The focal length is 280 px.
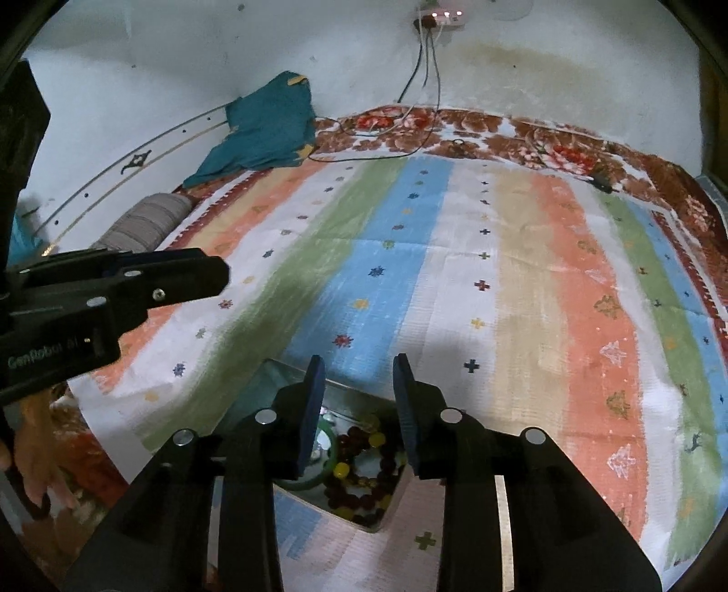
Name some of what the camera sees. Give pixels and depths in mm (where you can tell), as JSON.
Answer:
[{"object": "box", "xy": [273, 371], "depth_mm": 229}, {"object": "green bangle", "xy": [330, 444]}]

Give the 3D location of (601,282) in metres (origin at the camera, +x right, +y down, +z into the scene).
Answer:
(0.351, -0.023, 0.302)

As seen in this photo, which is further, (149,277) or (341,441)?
(341,441)

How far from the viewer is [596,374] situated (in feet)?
0.73

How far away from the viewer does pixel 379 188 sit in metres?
0.56

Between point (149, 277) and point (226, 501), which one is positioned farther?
point (149, 277)

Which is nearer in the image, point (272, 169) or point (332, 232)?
point (332, 232)

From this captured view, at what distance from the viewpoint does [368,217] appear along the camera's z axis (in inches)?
19.06

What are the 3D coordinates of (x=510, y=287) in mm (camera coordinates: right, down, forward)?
(188, -14, 323)

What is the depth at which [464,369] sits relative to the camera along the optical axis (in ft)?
0.85

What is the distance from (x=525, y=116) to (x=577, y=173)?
0.32 metres

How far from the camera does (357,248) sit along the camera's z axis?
16.66 inches

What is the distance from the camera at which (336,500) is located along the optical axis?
0.18m

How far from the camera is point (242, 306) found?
1.188 feet

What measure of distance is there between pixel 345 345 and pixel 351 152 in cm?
66.5

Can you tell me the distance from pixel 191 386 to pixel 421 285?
12.24 inches

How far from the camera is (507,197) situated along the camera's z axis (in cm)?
48.4

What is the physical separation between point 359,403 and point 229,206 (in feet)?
2.03
